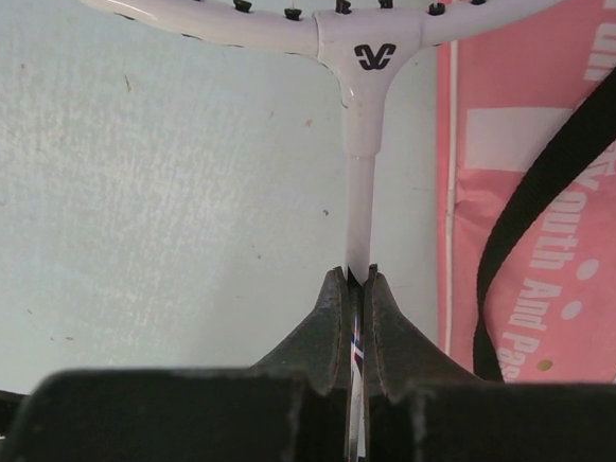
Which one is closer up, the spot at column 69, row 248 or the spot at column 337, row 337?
The spot at column 337, row 337

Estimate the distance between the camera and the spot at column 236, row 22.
Approximately 8.6 centimeters

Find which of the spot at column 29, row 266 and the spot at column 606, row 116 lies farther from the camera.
The spot at column 29, row 266

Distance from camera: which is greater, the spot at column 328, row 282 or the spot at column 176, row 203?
The spot at column 176, row 203

